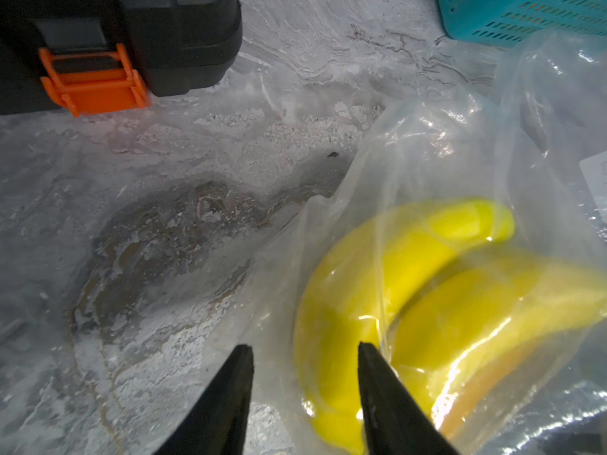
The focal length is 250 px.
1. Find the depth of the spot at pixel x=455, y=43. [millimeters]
256 millimeters.
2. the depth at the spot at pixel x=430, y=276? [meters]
0.146 meters.
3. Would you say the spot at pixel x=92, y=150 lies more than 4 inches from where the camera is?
Yes.
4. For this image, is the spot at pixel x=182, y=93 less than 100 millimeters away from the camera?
No.
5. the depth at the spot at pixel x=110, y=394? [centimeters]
14.2 centimeters.
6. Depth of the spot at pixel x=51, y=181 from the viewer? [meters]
0.140 meters.
